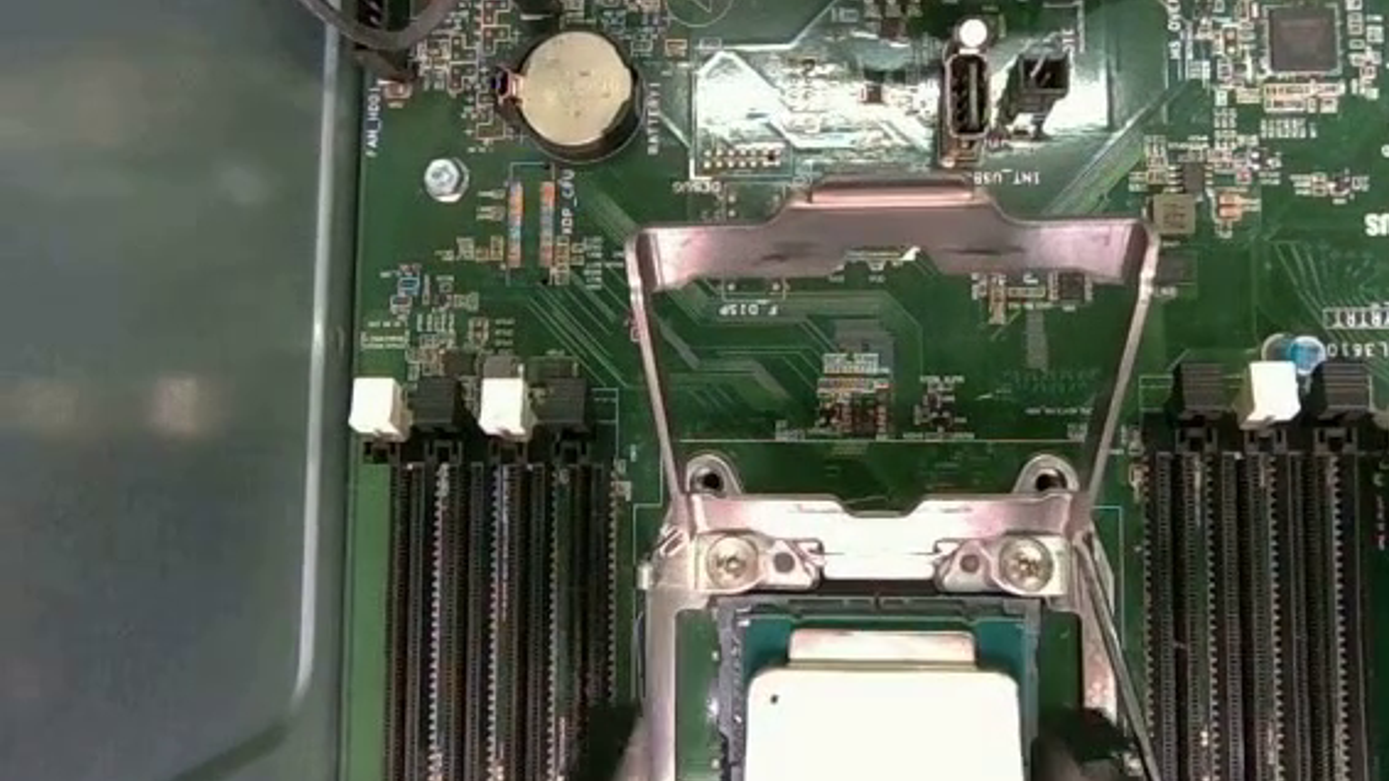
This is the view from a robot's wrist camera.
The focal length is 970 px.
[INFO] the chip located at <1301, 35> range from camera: 16.1cm.
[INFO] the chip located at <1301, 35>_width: 1.1cm.
